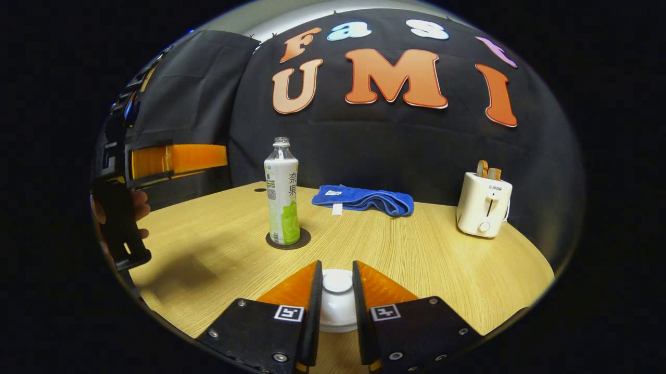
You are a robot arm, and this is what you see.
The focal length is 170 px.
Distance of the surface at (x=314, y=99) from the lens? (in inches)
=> 22.9 in
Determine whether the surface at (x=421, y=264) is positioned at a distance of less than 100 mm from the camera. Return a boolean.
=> false
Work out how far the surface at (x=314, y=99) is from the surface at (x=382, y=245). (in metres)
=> 0.644 m
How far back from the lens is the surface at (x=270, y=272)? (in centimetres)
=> 21.3 cm
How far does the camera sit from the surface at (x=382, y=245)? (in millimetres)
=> 298 mm
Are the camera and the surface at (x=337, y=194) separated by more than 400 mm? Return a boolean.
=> true
